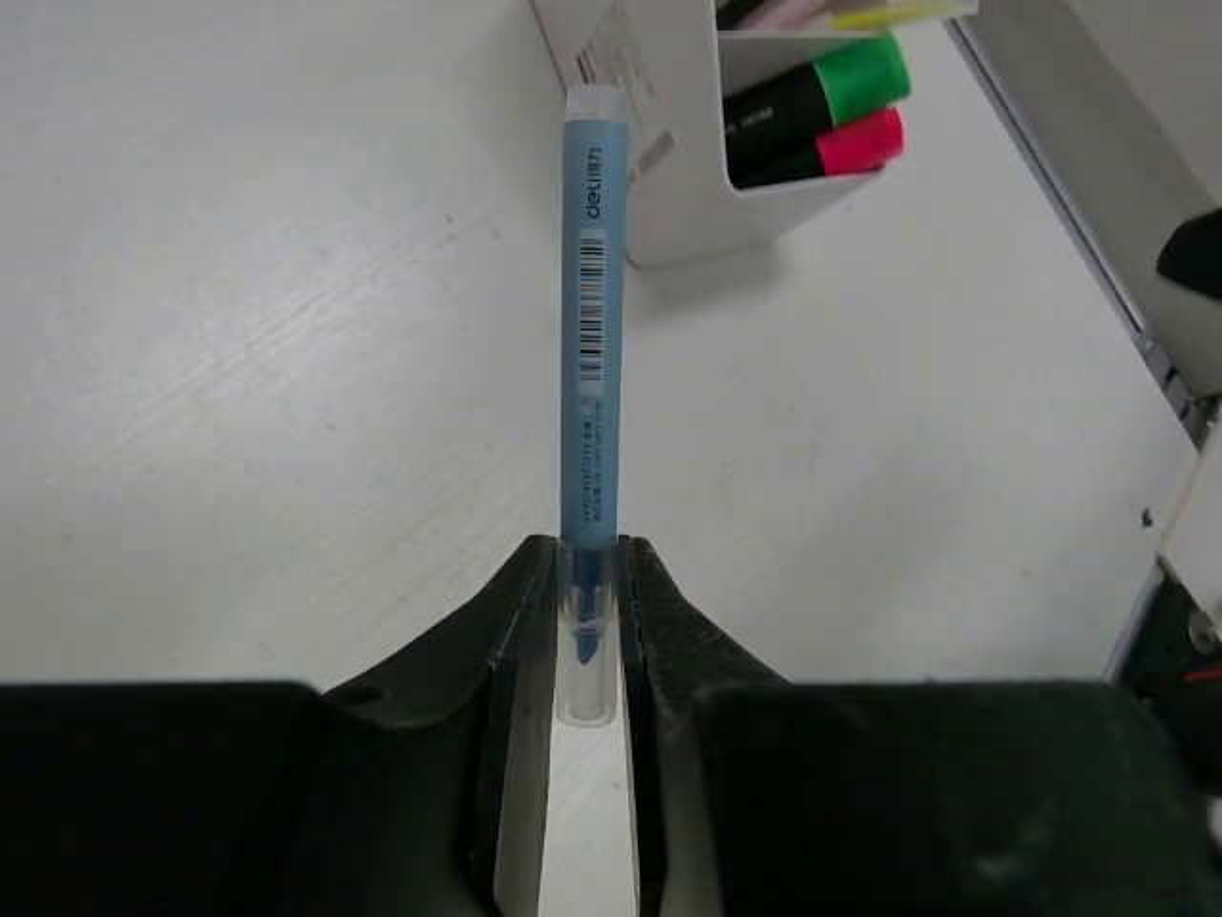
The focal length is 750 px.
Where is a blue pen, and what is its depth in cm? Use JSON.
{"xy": [596, 119], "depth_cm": 12.7}
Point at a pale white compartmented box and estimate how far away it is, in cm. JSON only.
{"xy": [659, 48], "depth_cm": 26.8}
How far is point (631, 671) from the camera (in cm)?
8.2
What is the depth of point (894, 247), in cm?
41.5
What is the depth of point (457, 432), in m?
0.28
